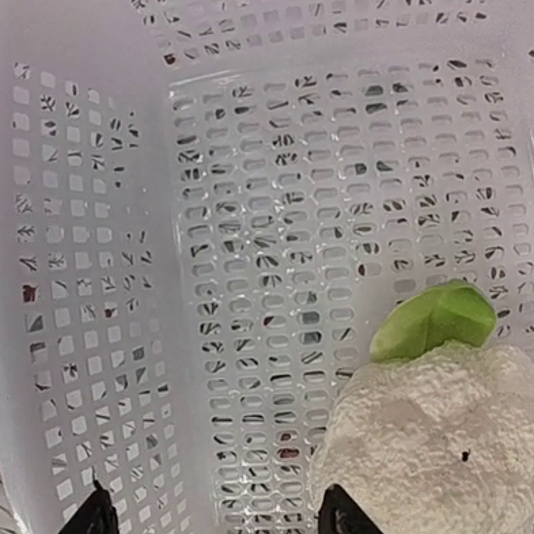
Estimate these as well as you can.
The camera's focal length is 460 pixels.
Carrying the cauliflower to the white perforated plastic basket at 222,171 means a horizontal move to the left in the frame.
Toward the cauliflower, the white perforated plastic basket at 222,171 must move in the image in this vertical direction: down.
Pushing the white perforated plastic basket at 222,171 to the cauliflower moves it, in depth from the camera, closer
